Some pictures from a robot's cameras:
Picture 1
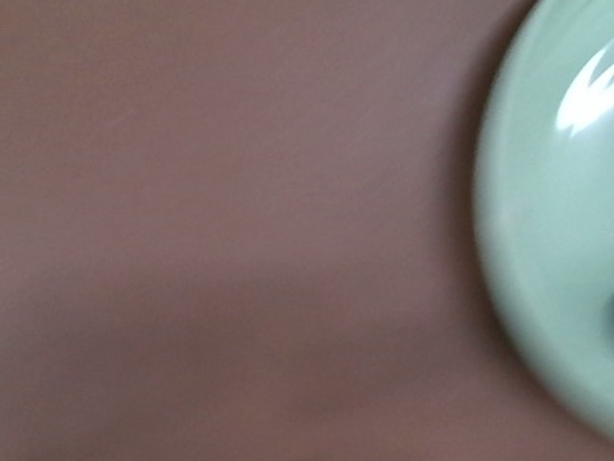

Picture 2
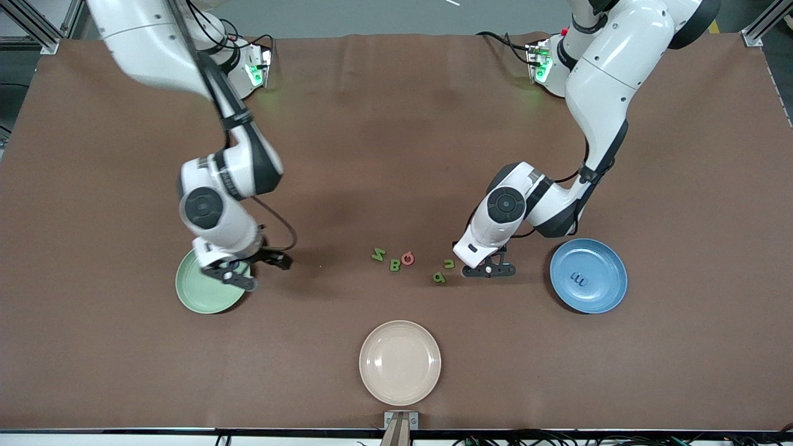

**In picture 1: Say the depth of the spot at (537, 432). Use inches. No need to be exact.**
9 inches.

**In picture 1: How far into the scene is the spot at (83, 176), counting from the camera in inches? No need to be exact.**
9 inches.

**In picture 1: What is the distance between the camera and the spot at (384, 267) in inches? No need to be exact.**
9 inches.

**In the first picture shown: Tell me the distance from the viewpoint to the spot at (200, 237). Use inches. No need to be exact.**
9 inches.

